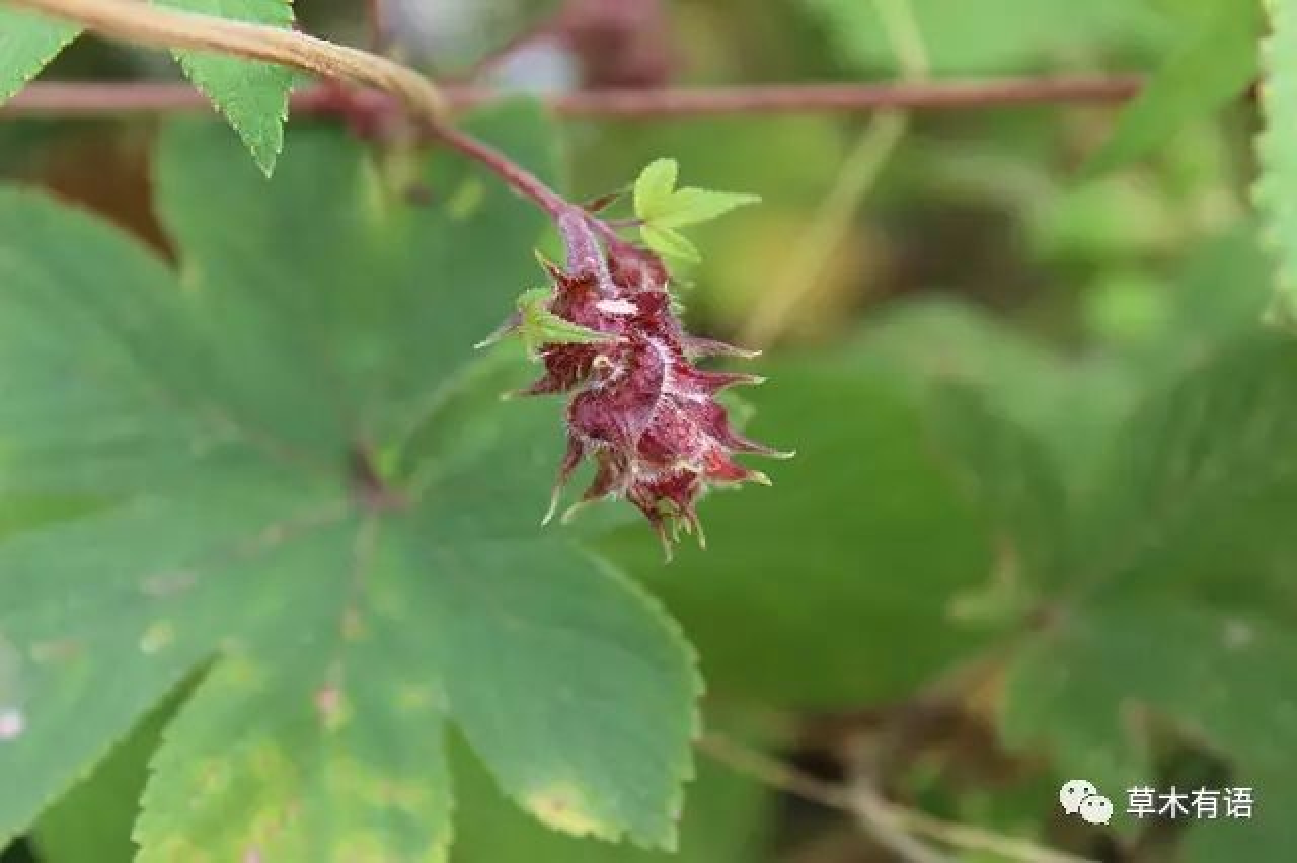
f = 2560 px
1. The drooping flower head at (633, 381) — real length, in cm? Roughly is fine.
2 cm
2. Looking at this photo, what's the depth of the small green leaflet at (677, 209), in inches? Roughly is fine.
7 in
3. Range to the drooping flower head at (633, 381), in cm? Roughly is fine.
16 cm
